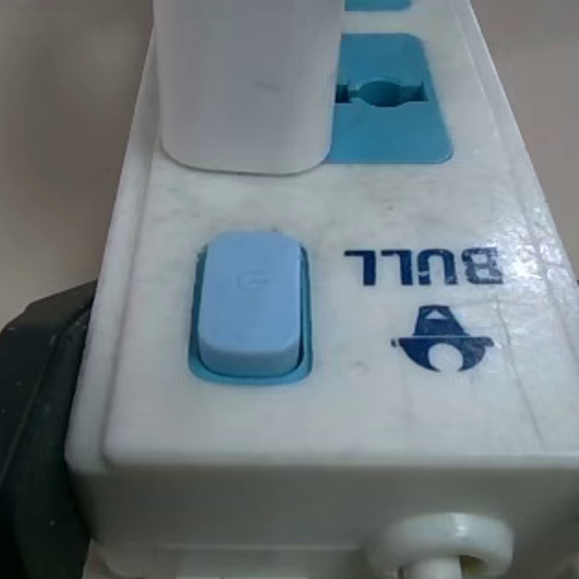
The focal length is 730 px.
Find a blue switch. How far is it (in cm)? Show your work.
Location: (249, 312)
Edge pixels: (198, 301), (302, 310)
Apparent span = √((302 − 198)² + (310 − 301)²) = 104 px
Real span ≈ 1.2 cm
Depth = focal length × real span ÷ apparent span = 730 × 1.2 ÷ 104 = 8.4 cm
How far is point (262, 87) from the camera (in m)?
0.09
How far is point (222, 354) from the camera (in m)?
0.08
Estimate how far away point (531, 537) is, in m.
0.08
